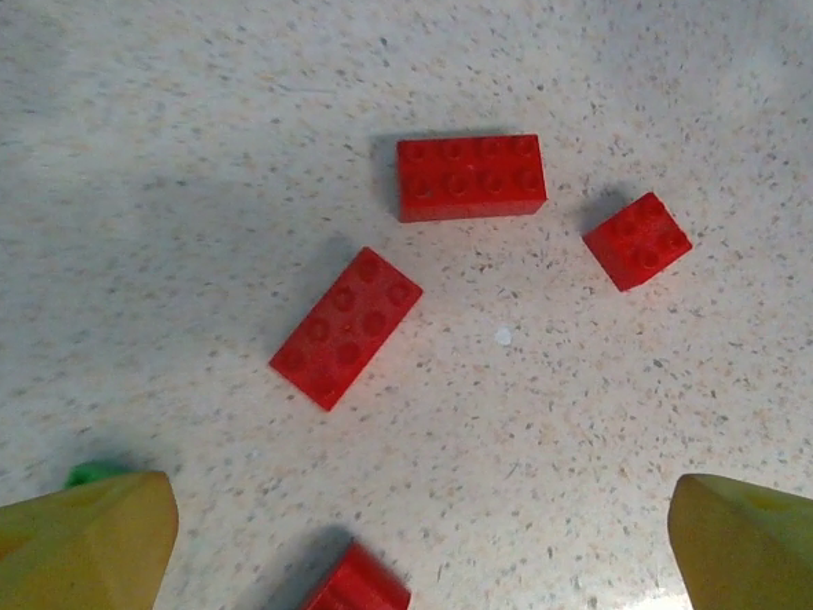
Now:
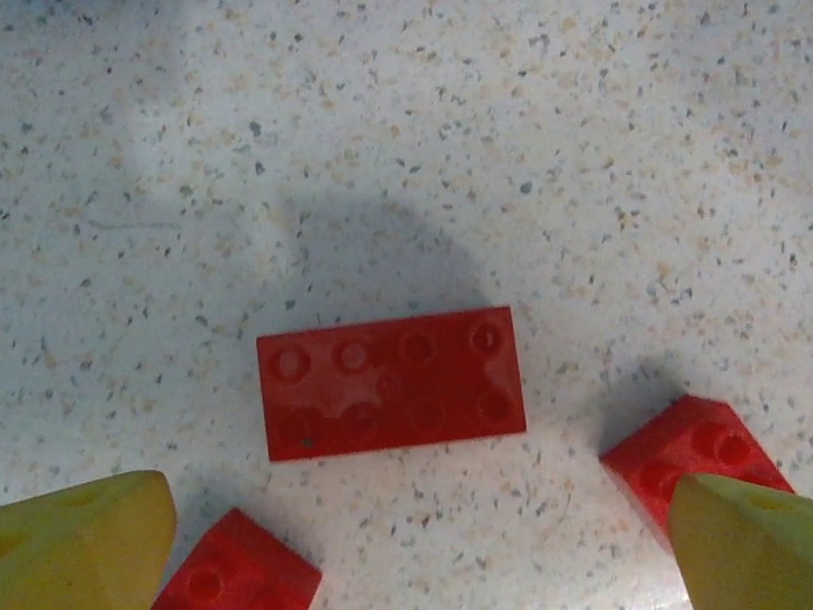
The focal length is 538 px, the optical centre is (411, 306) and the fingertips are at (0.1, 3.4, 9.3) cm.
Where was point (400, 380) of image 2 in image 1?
[480, 165]
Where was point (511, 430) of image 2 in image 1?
[538, 198]
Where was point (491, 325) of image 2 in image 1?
[529, 143]
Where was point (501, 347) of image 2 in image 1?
[534, 153]
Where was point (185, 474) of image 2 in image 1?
[335, 235]
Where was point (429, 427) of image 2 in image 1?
[496, 190]
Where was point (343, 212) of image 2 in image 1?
[435, 92]
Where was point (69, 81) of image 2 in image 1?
[269, 5]
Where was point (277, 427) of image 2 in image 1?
[409, 187]
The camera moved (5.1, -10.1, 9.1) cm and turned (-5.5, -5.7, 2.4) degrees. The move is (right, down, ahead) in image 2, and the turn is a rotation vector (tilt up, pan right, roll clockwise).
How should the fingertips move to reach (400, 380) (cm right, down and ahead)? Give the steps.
In image 1: (480, 165)
Lens distortion: small
Without the rotation = (480, 165) rotated by (5.5, 5.7, -2.4) degrees = (531, 101)
Disparity in y = 101 - 380 = -279 px
Pixels from centre = 101 - 306 = -205 px
Depth = (focal length * move down - pixels from centre * move ahead) / disparity = (538 * (-10.1) - (-205) * 9.1) / (-279) = (-5433.8 - (-1865.5)) / (-279) = -3568.3 / (-279) = 12.8 cm
Right of the camera = (x - centre x) * depth / focal length = (400 - 411) * 12.8 / 538 = -0.3 cm
Down from the camera = (y - centre y) * depth / focal length = (380 - 306) * 12.8 / 538 = 1.8 cm
From the fingertips = (right, down, depth) - fingertips = (-0.3, 1.8, 12.8) - (0.1, 3.4, 9.3) = (-0.4, -1.6, 3.5) cm
Is that point where the fingertips would close? no
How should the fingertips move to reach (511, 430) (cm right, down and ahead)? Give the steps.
In image 1: (538, 198)
Lens distortion: small
Without the rotation = (538, 198) rotated by (5.5, 5.7, -2.4) degrees = (594, 132)
Disparity in y = 132 - 430 = -298 px
Pixels from centre = 132 - 306 = -174 px
Depth = (focal length * move down - pixels from centre * move ahead) / disparity = (538 * (-10.1) - (-174) * 9.1) / (-298) = (-5433.8 - (-1583.4)) / (-298) = -3850.4 / (-298) = 12.9 cm
Right of the camera = (x - centre x) * depth / focal length = (511 - 411) * 12.9 / 538 = 2.4 cm
Down from the camera = (y - centre y) * depth / focal length = (430 - 306) * 12.9 / 538 = 3.0 cm
From the fingertips = (right, down, depth) - fingertips = (2.4, 3.0, 12.9) - (0.1, 3.4, 9.3) = (2.3, -0.4, 3.6) cm
Is that point where the fingertips would close? no
